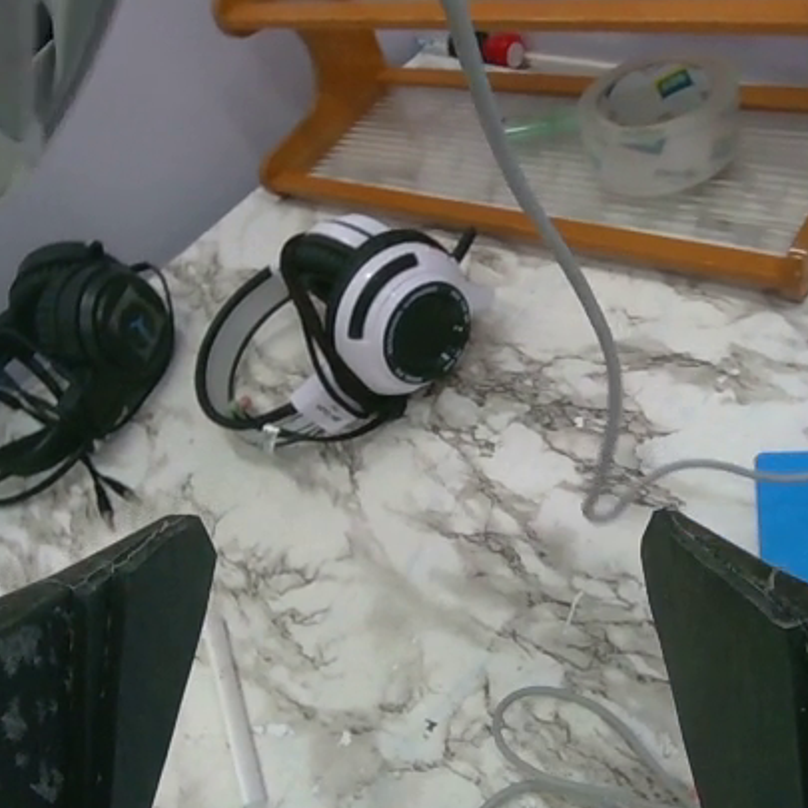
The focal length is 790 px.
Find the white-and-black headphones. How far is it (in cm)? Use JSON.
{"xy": [396, 298], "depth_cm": 46.1}
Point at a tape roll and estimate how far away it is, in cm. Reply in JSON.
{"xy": [631, 108], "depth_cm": 57.2}
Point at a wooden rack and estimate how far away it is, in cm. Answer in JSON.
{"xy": [765, 224], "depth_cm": 51.2}
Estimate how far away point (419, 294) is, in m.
0.47
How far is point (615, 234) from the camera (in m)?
0.53
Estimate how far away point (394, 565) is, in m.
0.46
